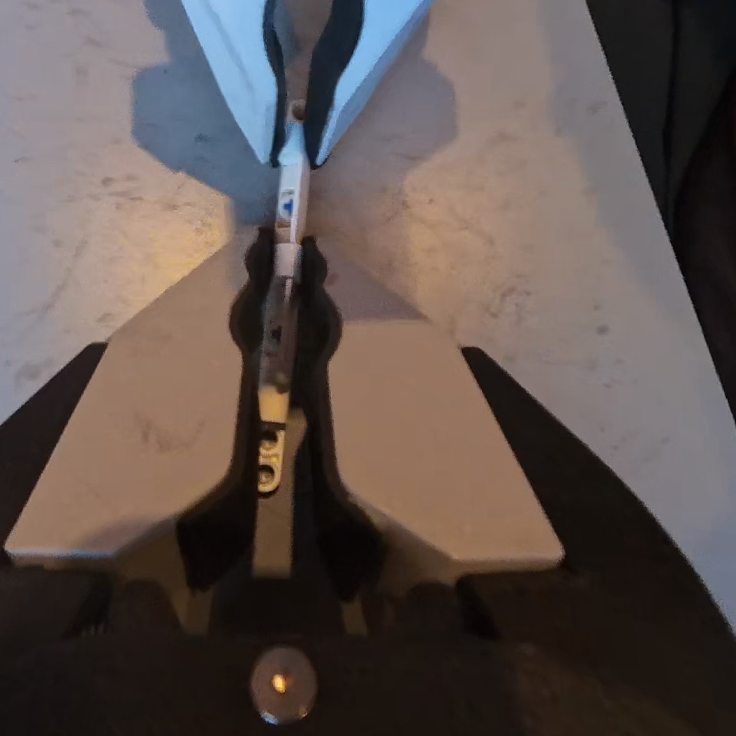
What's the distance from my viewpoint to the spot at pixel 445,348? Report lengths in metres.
Approx. 0.098 m
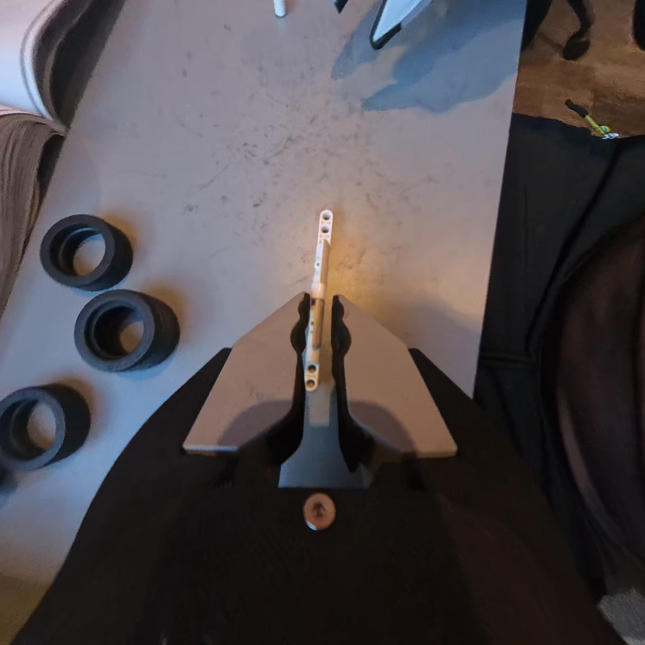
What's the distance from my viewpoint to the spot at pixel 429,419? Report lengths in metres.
Approx. 0.071 m
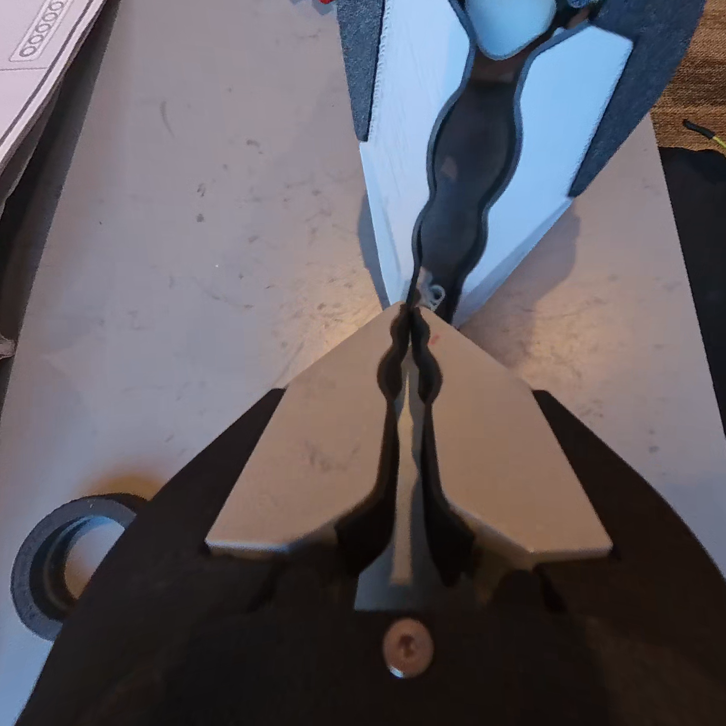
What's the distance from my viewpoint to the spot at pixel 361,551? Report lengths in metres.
Approx. 0.074 m
